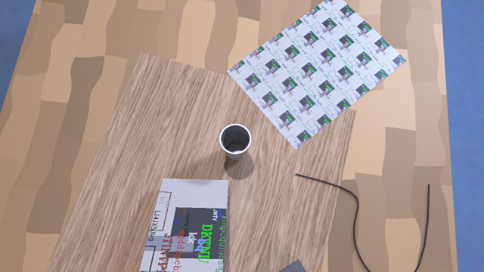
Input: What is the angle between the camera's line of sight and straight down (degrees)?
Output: 18 deg.
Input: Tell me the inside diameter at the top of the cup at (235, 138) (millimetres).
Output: 48 millimeters.
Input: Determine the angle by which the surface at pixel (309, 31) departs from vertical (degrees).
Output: 90 deg.
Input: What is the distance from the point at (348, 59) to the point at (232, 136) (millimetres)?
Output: 291 millimeters.
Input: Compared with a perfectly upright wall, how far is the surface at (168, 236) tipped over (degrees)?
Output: 58 deg.
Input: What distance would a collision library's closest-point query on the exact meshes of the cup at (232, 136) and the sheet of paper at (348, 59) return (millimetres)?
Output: 71 millimeters.
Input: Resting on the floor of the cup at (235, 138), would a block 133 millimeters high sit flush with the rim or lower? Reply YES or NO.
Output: NO.
